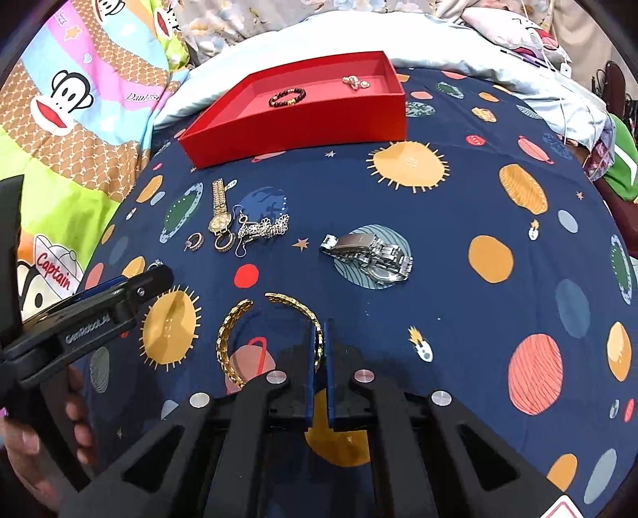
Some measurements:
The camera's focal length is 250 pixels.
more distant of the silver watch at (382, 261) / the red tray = the red tray
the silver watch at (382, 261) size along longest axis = 4.7 centimeters
